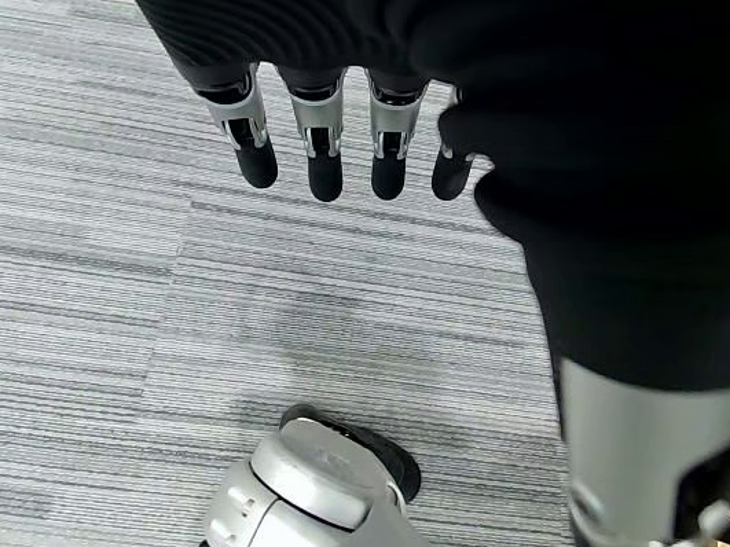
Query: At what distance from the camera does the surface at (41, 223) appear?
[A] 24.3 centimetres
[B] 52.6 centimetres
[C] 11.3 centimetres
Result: [B] 52.6 centimetres
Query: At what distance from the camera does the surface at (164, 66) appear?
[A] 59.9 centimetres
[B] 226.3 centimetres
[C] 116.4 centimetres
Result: [A] 59.9 centimetres
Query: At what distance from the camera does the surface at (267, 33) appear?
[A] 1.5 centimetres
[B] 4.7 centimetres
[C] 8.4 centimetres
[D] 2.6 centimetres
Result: [C] 8.4 centimetres
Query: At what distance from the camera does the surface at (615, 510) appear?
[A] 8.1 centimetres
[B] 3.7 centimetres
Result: [A] 8.1 centimetres
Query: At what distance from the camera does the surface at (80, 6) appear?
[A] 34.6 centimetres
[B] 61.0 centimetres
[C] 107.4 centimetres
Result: [B] 61.0 centimetres
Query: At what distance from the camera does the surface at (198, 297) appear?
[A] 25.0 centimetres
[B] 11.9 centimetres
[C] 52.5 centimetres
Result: [C] 52.5 centimetres
